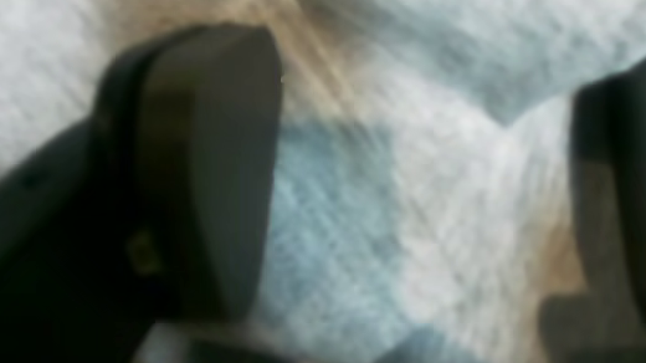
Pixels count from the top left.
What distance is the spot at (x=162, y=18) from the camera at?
That's 10.9 cm.
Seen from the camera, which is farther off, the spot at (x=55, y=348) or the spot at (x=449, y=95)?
It's the spot at (x=449, y=95).
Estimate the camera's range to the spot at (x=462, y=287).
10.1 cm from the camera.
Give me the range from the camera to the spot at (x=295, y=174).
It's 10.4 cm away.
